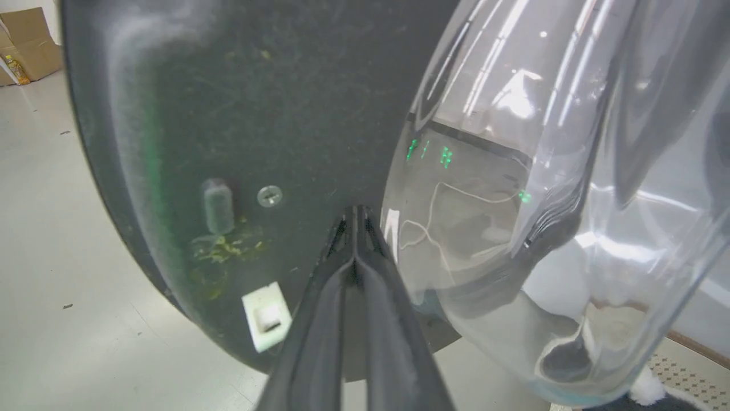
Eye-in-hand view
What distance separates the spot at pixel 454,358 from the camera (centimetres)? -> 54.5
